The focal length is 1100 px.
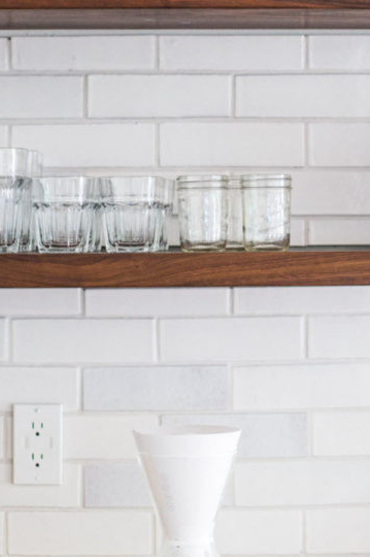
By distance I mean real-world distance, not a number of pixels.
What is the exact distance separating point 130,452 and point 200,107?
0.54 meters

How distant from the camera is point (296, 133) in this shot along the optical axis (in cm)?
170

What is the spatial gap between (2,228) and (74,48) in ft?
1.15

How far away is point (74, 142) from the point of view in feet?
5.64

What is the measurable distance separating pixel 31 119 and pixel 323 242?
50 centimetres

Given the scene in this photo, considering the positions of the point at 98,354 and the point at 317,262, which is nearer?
the point at 317,262

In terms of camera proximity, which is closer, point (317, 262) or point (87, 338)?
point (317, 262)

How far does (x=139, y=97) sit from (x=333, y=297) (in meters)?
0.44

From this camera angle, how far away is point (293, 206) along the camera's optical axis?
5.58 ft

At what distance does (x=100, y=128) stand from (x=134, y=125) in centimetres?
5

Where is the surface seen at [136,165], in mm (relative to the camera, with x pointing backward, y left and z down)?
(-1713, 76, -176)

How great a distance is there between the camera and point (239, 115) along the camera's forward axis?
1.70m

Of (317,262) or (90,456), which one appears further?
(90,456)

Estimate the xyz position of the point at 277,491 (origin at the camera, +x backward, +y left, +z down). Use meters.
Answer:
(-1.72, -0.14, 0.33)

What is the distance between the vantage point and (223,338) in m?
1.72

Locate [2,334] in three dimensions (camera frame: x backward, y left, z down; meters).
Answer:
(-1.74, 0.28, 0.09)

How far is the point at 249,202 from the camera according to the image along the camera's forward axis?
150 centimetres

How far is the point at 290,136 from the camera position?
5.58 feet

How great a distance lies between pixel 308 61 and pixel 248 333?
44cm

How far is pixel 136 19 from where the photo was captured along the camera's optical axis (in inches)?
62.8

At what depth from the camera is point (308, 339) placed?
172 centimetres
